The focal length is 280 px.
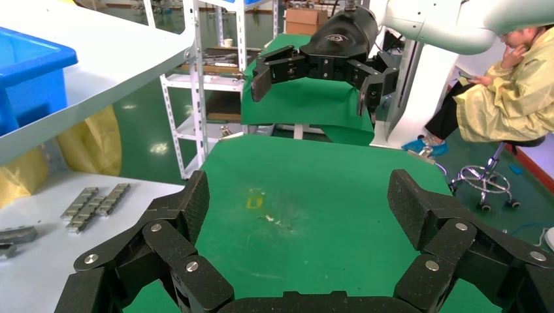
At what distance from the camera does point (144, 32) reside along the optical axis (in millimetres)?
680

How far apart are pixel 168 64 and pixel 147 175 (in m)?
1.613

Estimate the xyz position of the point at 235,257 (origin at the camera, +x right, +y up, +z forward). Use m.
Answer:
(-0.069, -0.187, 0.518)

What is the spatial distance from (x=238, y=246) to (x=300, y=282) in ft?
0.429

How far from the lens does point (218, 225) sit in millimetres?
571

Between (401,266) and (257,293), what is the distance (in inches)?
10.57

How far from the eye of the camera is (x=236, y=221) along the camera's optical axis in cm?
58.2

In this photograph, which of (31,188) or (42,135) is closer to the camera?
(42,135)

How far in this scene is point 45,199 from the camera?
702 millimetres

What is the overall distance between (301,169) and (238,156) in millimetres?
172

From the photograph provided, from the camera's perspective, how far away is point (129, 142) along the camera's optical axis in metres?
2.317

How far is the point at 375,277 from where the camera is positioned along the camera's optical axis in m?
0.502

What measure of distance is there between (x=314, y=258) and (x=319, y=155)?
30.0 centimetres

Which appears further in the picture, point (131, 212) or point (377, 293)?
point (131, 212)

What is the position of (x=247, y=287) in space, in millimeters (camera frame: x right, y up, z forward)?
(-42, -223, 478)

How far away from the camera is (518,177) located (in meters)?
2.201

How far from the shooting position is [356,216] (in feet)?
1.977

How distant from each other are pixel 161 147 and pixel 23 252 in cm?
173.4

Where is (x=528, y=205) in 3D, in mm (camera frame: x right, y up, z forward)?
(1775, -338, 2002)

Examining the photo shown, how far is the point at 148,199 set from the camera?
70.9 centimetres

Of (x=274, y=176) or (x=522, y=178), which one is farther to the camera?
(x=522, y=178)

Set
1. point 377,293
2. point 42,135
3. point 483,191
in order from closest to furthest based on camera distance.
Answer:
point 42,135, point 377,293, point 483,191

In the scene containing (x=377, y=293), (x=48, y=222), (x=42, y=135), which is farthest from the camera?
(x=48, y=222)
